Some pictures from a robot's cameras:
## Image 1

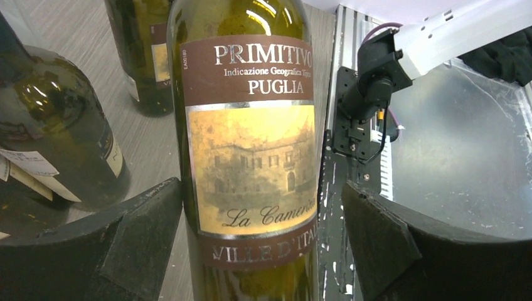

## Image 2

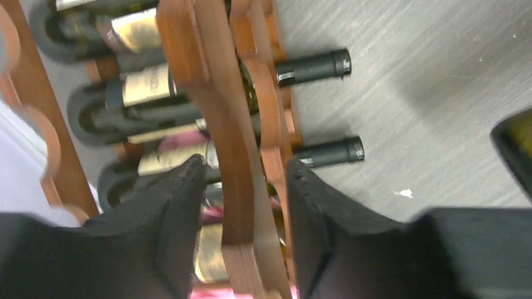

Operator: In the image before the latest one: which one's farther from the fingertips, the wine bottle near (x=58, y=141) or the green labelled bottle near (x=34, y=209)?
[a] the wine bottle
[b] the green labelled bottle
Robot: [b]
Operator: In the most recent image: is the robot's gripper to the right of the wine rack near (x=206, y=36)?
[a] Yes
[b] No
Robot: [a]
